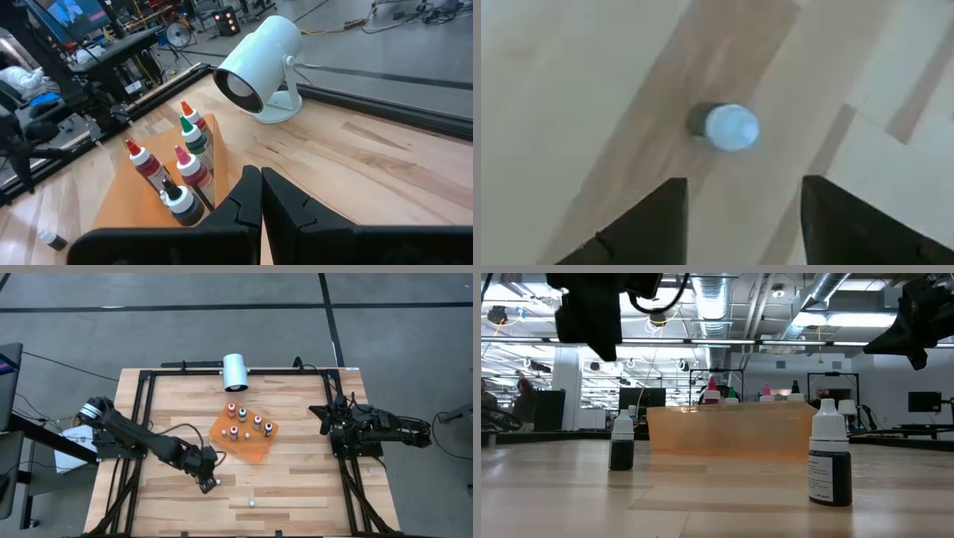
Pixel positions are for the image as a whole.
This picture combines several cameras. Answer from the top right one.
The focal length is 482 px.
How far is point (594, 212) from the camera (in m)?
0.207
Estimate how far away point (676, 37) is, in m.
0.213
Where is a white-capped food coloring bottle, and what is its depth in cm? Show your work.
Pixel: (730, 125)
Endpoints: (722, 103), (722, 150)
Size in pixels = 150 - 103 = 47 px
Physical size ≈ 1.9 cm
Distance from the camera = focal length × physical size / size in pixels = 482 × 1.9 / 47 = 19.5 cm
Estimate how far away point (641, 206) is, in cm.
8.9
